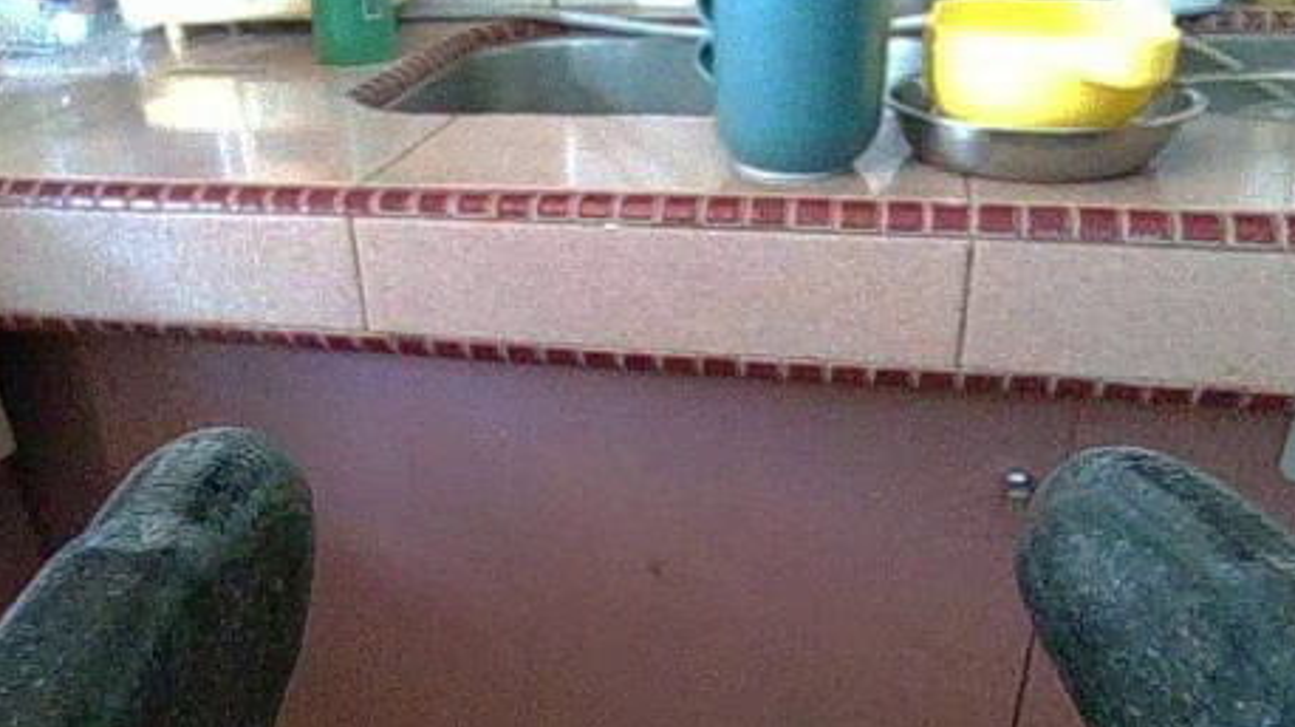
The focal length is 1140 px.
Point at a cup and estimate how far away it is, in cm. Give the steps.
Pixel: (798, 57)
Edge pixels: (708, 56), (886, 63)
Apparent size = √((886 - 708)² + (63 - 56)²) = 178 px
Physical size ≈ 7.8 cm
Distance from the camera = focal length × physical size / apparent size = 1140 × 7.8 / 178 = 50.0 cm
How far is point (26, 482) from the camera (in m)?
0.747
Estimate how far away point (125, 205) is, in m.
0.562
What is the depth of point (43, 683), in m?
0.064
